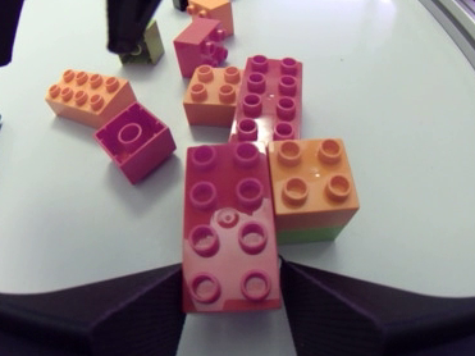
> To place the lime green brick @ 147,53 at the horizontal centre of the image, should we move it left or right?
right
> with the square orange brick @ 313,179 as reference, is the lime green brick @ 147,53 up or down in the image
up
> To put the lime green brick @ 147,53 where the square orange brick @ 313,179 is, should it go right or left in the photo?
right
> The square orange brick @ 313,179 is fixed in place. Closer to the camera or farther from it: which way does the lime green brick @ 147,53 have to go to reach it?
closer
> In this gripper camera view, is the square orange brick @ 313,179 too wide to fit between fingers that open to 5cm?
no
